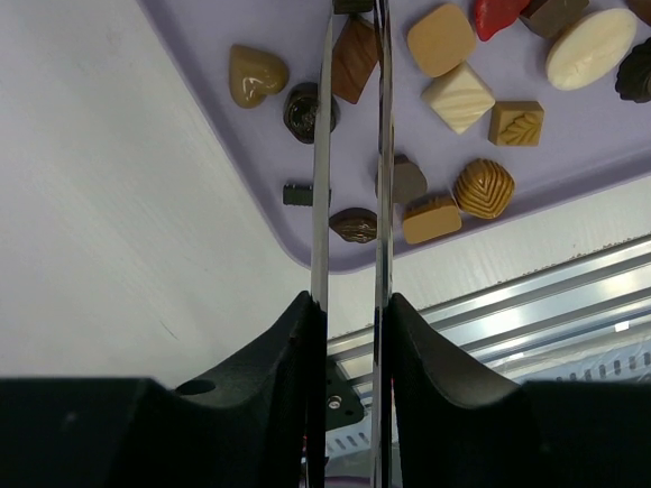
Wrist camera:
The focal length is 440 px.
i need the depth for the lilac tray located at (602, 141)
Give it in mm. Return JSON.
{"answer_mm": 234}

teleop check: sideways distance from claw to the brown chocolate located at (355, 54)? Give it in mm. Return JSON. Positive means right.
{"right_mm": 2}

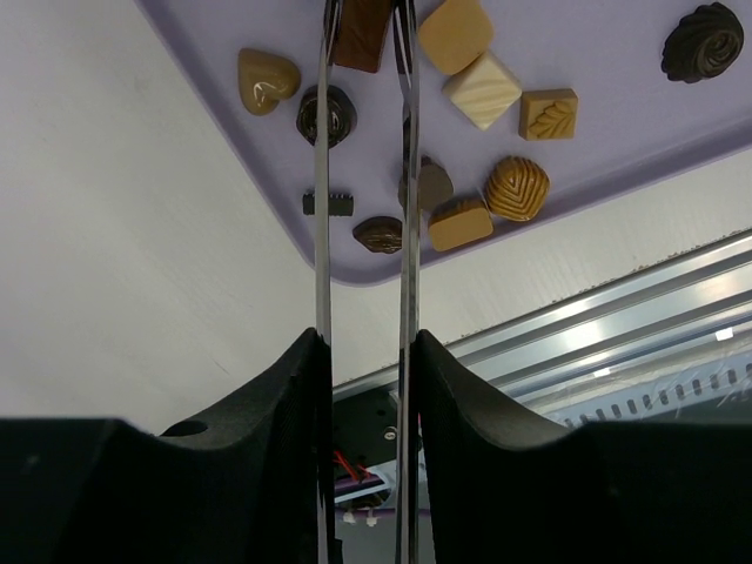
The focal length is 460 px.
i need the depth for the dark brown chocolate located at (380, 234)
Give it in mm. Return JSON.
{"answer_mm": 248}

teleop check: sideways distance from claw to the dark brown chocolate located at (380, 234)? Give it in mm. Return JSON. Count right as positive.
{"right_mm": 6}

